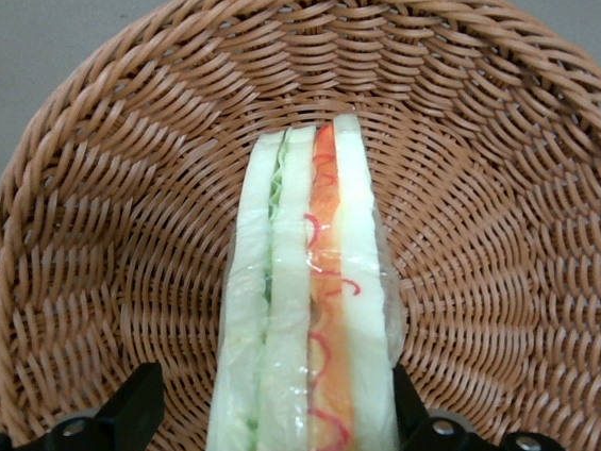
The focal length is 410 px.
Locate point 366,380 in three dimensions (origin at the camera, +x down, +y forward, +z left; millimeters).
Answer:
(45, 118, -19)

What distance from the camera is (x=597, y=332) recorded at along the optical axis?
187mm

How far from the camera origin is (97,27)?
0.211m

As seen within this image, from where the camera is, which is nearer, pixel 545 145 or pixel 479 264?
pixel 545 145

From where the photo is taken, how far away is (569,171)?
178mm

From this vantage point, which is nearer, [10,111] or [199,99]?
[199,99]

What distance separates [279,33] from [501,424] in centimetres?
21.9

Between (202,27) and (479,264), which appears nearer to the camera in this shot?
(202,27)

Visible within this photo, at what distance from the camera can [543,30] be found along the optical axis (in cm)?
15.6

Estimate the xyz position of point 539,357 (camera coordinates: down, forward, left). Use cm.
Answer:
(6.9, 20.8, -12.4)

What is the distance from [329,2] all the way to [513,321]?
0.174m

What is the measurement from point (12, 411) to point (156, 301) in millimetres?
72

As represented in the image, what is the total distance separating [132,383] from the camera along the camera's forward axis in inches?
5.16

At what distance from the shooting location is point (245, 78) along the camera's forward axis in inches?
7.37

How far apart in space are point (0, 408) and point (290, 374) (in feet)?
0.444

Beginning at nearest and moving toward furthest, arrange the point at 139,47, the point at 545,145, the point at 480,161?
the point at 139,47 → the point at 545,145 → the point at 480,161

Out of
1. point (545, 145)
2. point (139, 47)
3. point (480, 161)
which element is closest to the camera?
point (139, 47)

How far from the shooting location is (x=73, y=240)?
0.187m

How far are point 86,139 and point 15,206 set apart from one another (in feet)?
0.124

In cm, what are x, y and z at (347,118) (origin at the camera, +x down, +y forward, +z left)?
(-4.6, 17.9, -2.0)

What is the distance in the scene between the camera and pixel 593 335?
0.189 metres

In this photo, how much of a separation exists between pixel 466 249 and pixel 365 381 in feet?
0.371

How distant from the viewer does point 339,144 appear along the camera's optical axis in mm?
167
